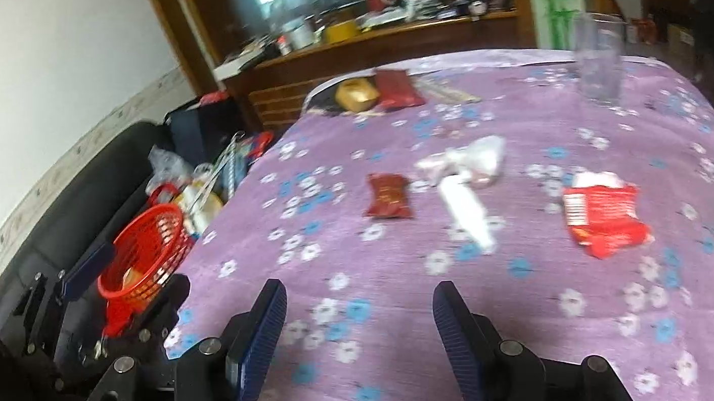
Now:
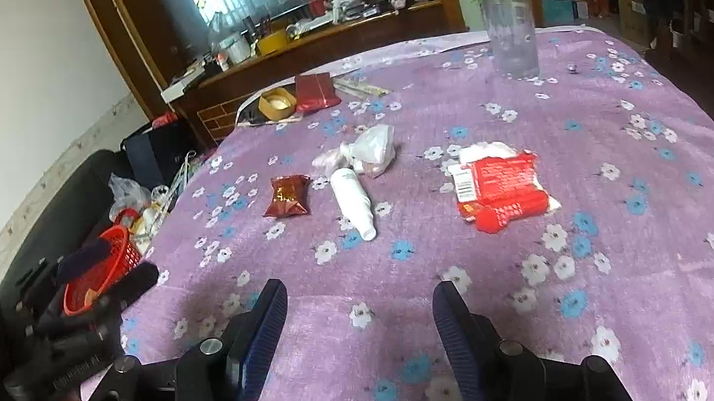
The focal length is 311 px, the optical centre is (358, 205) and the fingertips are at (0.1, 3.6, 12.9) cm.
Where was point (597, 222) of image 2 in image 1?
[680, 258]
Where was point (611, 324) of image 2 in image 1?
[691, 350]
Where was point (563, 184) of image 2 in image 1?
[652, 218]
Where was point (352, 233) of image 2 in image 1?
[466, 244]
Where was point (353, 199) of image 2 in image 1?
[471, 210]
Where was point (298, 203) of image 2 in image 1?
[402, 206]
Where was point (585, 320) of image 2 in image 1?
[673, 345]
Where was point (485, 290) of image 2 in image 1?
[596, 313]
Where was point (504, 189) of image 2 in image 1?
[607, 217]
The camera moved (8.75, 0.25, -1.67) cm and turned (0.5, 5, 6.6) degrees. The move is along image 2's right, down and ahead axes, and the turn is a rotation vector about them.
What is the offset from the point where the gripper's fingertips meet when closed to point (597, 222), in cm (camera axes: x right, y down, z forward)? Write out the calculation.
Same point in image 1: (680, 258)
Lens distortion: too large to triangulate
Estimated depth ≈ 21.1 cm
Right of the camera ≈ 20.7 cm
Down from the camera ≈ 1.5 cm
From the fingertips = (right, down, depth) − fingertips = (20.7, 1.5, 21.1) − (0.1, 3.6, 12.9) = (20.6, -2.1, 8.2) cm
Would closing now pinch that exact spot? no
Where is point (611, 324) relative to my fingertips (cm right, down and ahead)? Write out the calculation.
Same point in image 1: (691, 350)
Lens distortion: too large to triangulate
Estimated depth ≈ 15.0 cm
Right of the camera ≈ 17.5 cm
Down from the camera ≈ 8.3 cm
From the fingertips = (right, down, depth) − fingertips = (17.5, 8.3, 15.0) − (0.1, 3.6, 12.9) = (17.4, 4.7, 2.1) cm
Would closing now pinch that exact spot? no
